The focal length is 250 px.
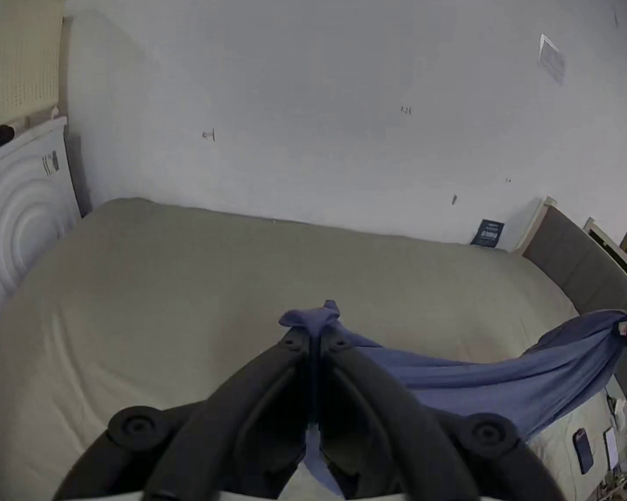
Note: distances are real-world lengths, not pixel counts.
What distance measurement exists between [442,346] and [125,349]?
0.71 m

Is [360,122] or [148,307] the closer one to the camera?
[148,307]

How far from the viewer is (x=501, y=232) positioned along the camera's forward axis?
40.17 inches

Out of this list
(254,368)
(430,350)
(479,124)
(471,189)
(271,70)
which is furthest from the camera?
(471,189)

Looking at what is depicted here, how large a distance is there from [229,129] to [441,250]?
91.4 cm

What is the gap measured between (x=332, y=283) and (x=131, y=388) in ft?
1.76

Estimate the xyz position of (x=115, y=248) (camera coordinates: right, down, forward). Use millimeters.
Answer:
(-570, 10, 571)

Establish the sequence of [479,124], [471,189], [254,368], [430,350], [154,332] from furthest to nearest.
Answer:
1. [471,189]
2. [479,124]
3. [430,350]
4. [154,332]
5. [254,368]

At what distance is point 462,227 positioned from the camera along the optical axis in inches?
38.80

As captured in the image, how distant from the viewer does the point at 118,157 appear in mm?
726

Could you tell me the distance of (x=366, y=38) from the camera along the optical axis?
0.55 m

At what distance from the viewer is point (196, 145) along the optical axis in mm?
736

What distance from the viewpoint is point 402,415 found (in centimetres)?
5.5

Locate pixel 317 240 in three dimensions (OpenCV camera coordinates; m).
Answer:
(0.014, -0.032, 0.818)

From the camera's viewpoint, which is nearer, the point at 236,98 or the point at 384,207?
the point at 236,98

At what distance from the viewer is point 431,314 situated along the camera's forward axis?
62.4 centimetres

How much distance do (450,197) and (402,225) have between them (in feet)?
0.77

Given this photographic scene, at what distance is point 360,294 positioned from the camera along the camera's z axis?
65.0cm

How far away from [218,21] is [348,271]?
2.856 feet

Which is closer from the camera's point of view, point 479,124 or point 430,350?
point 430,350

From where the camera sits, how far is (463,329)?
59.0cm

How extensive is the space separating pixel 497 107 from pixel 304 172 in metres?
0.80

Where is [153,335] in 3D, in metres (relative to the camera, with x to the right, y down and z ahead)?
(-0.327, 0.182, 0.426)
